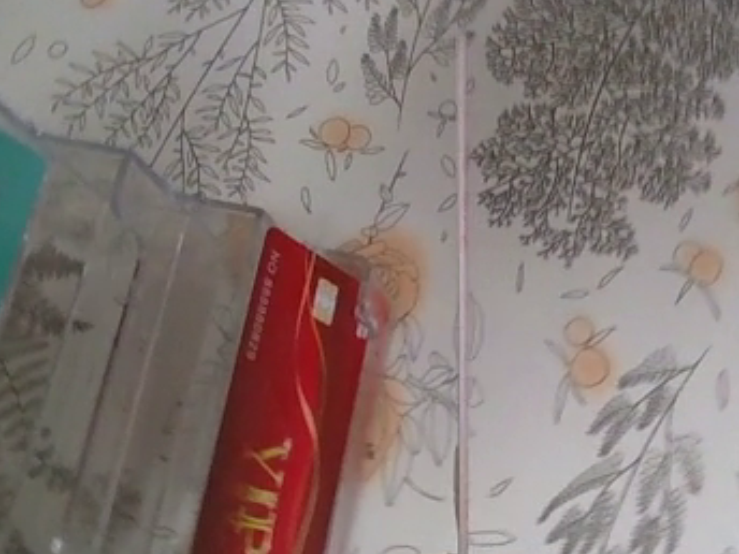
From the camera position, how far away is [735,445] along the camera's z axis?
0.23m

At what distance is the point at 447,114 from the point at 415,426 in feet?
0.33

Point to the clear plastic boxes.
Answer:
(76, 428)

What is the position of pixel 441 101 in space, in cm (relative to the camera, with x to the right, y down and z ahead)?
(2.3, -5.6, 26.8)

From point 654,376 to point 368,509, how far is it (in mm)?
89

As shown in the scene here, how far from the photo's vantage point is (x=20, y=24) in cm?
28.9

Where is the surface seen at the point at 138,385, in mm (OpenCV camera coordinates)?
(-65, 31, 244)

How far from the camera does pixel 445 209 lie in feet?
0.84

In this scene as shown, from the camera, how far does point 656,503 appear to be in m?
0.22

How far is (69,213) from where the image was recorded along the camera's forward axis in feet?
0.86

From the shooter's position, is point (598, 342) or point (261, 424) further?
point (598, 342)

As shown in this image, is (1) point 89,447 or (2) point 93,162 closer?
(1) point 89,447

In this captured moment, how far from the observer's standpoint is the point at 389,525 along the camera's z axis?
8.90 inches

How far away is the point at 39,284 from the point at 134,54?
0.268 feet

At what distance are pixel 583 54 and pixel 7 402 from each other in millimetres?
205

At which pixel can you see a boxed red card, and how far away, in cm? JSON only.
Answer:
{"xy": [269, 428], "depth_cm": 20.0}

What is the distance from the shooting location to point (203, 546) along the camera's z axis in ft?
0.60

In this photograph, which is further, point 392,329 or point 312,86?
point 312,86

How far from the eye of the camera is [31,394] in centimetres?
24.6
